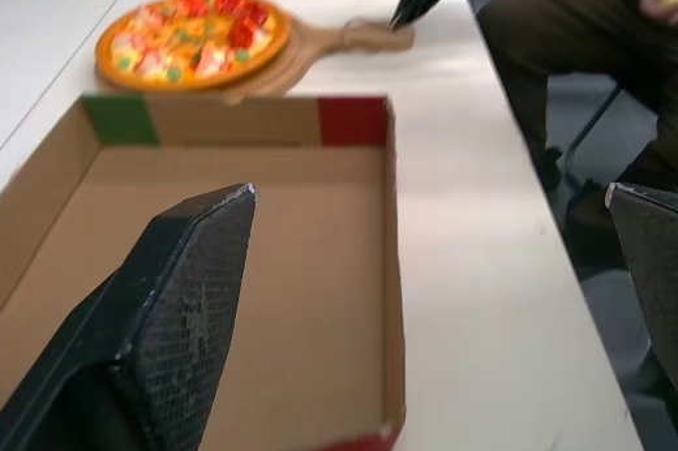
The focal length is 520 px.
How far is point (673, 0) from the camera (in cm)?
87.0
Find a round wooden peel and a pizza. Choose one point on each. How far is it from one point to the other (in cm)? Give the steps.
Round wooden peel: pixel (312, 43), depth: about 47.4 cm
Pizza: pixel (187, 41), depth: about 45.3 cm
Offset in the image plane: about 10.8 cm
Depth offset = 47.4 - 45.3 = 2.1 cm
Straight-line distance = sqrt(offset in the image plane^2 + depth offset^2) = sqrt(10.8^2 + 2.1^2) = 11.0 cm
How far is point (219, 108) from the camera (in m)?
0.344
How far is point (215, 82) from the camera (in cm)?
40.6
